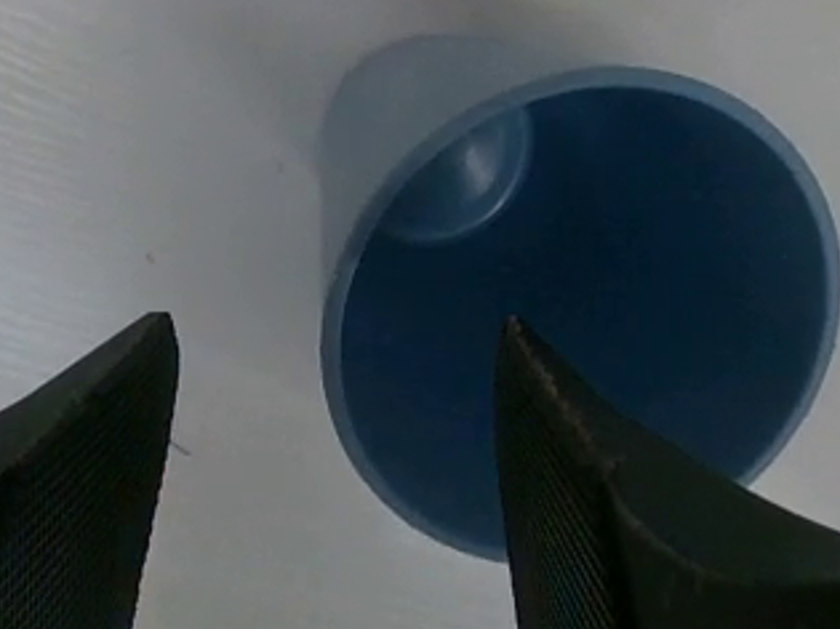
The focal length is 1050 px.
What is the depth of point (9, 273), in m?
0.28
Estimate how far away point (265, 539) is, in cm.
32.0
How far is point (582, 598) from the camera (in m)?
0.08
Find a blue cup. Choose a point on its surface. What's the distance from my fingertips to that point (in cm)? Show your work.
Where the fingertips would meet: pixel (327, 332), depth ≈ 14.9 cm
Blue cup: pixel (622, 206), depth ≈ 24.9 cm
Ahead = object depth - fingertip depth = 24.9 - 14.9 = 10.0 cm
Right of the fingertips ≈ 6.6 cm
Down from the fingertips ≈ -1.9 cm
Straight-line distance = sqrt(ahead^2 + right^2 + down^2) = sqrt(10.0^2 + 6.6^2 + (-1.9)^2) = 12.1 cm
